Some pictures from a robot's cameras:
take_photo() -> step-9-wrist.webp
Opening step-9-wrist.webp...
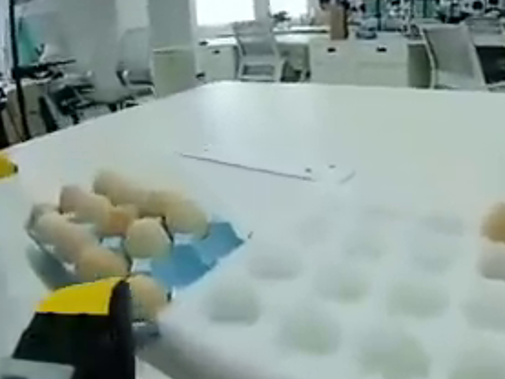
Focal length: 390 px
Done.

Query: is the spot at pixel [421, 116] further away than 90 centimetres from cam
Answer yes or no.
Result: No.
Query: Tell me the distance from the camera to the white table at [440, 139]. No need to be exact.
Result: It's 58 centimetres away.
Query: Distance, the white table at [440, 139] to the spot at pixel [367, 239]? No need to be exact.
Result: About 36 centimetres apart.
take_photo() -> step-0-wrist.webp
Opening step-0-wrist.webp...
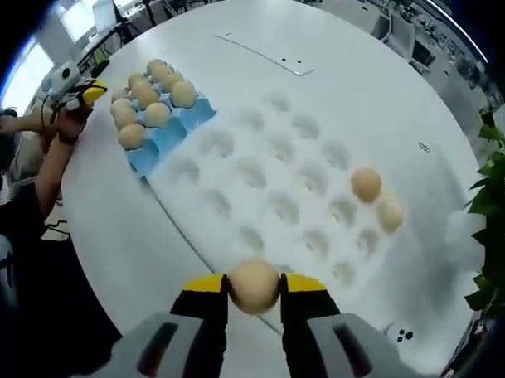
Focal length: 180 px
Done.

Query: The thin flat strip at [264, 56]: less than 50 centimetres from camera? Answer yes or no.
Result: Yes.
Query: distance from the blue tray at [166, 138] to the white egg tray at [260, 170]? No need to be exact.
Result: 14 centimetres
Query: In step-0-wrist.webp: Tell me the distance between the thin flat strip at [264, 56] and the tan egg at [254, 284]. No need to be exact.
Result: About 41 centimetres, straight-line.
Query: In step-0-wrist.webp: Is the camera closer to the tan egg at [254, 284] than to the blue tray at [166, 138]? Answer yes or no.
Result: Yes.
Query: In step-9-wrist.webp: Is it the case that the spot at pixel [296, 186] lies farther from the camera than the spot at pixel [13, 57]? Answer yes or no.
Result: No.
